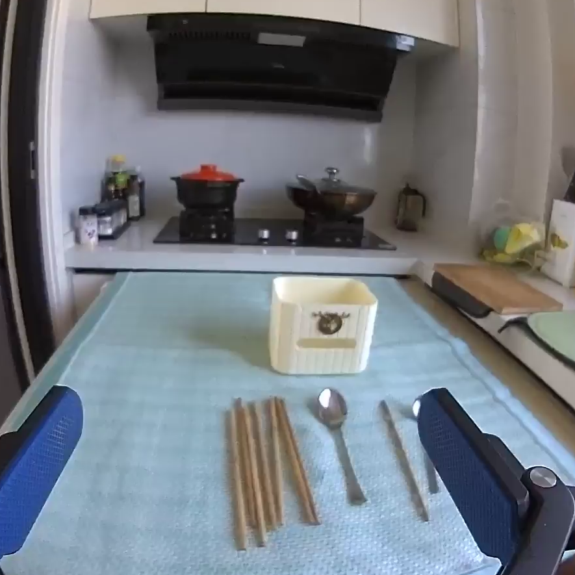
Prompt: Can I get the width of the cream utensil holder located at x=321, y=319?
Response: 161 mm

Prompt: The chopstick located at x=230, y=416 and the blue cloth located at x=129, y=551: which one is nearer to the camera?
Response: the blue cloth

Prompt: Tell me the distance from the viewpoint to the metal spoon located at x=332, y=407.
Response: 512 mm

